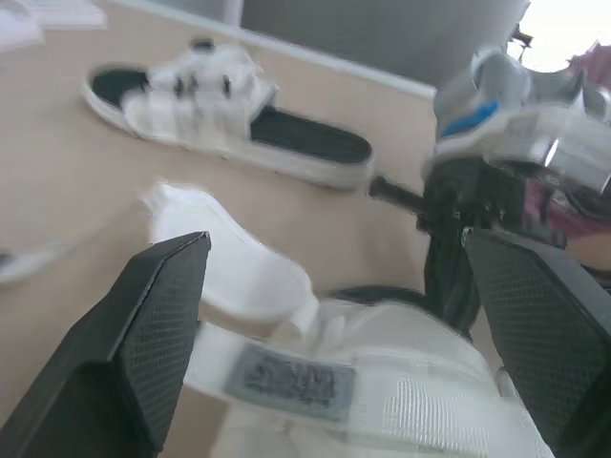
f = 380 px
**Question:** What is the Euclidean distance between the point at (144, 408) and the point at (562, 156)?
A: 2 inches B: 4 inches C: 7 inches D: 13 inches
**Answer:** C

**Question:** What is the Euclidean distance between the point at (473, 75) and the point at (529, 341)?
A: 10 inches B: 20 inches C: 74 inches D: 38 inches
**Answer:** A

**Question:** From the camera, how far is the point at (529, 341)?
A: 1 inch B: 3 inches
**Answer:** B

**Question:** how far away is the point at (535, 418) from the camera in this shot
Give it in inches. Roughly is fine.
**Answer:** 3 inches

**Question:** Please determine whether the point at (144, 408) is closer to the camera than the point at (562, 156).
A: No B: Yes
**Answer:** B

